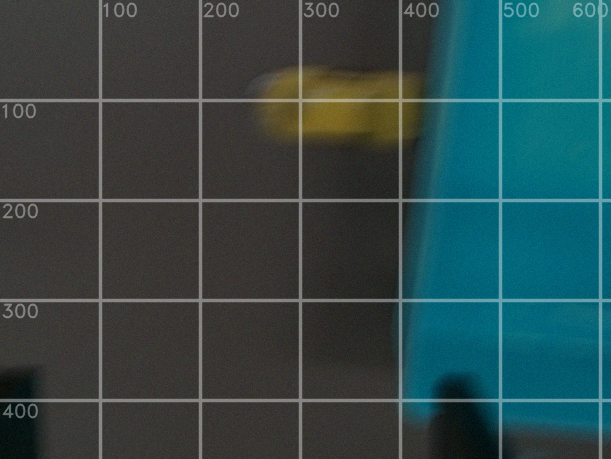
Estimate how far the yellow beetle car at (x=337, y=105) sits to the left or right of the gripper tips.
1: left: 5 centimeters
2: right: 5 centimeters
2

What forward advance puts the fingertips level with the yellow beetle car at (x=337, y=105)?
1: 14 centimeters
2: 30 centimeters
2

